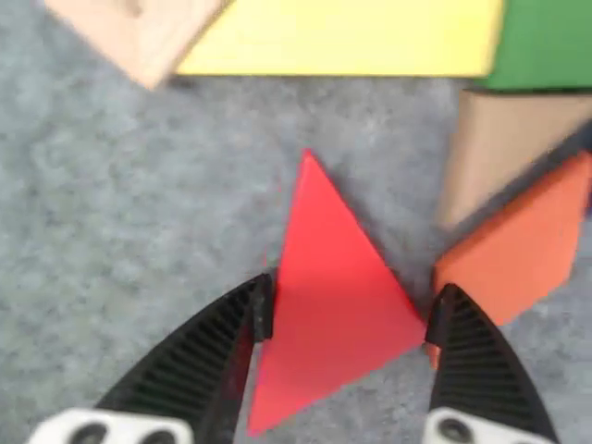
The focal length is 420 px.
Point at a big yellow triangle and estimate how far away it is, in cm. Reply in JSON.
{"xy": [292, 37], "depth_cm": 8.6}
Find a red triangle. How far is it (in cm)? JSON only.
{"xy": [346, 319], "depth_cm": 11.7}
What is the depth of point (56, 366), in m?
0.130
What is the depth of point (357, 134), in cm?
10.3
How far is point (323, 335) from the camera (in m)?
0.119
